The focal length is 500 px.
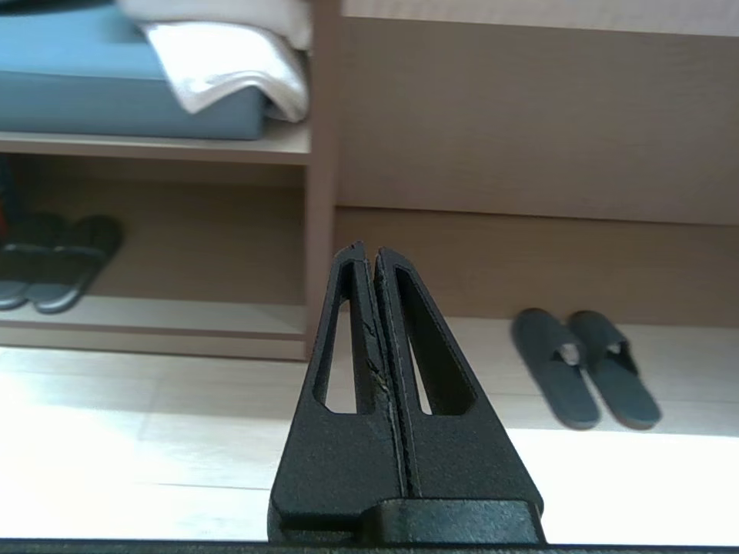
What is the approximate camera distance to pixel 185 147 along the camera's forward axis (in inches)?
25.54

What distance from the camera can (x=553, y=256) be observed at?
4.036ft

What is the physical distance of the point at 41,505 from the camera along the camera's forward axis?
0.684m

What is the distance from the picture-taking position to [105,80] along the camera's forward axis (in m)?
0.611

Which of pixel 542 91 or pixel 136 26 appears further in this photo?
pixel 542 91

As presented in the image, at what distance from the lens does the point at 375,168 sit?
1253mm

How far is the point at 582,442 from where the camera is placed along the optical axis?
33.98 inches

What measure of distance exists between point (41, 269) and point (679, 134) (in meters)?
1.429

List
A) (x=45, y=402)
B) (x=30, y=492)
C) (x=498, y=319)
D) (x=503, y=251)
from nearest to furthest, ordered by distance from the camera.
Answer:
1. (x=30, y=492)
2. (x=45, y=402)
3. (x=498, y=319)
4. (x=503, y=251)

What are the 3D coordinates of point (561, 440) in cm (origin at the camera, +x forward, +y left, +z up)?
(86.2, -32.3, -27.6)

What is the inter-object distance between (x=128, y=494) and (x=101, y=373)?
9.69 inches

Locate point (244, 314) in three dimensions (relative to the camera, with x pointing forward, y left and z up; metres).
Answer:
(0.908, 0.233, -0.069)

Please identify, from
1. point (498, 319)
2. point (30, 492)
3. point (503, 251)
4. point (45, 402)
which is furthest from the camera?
point (503, 251)

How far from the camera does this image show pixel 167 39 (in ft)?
2.081

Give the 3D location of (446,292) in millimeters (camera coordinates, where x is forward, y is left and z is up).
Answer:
(1103, -165, -32)

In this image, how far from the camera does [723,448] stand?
87.7 cm

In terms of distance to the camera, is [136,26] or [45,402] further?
[45,402]

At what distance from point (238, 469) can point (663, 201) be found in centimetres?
123.0

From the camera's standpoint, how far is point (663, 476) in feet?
2.719

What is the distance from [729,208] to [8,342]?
67.28 inches

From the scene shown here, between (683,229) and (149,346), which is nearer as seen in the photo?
(149,346)

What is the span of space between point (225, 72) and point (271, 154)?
0.377ft

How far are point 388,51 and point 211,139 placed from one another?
1.877 feet
